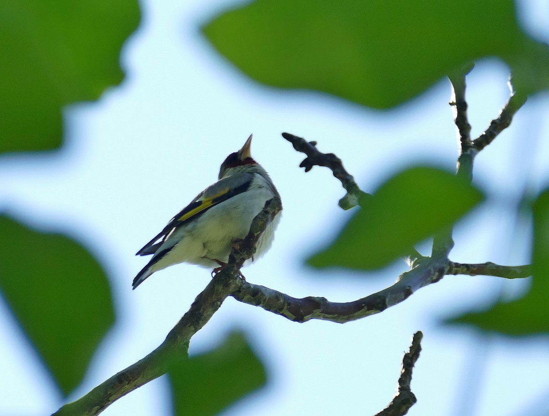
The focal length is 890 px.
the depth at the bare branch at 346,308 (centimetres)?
46.3 cm
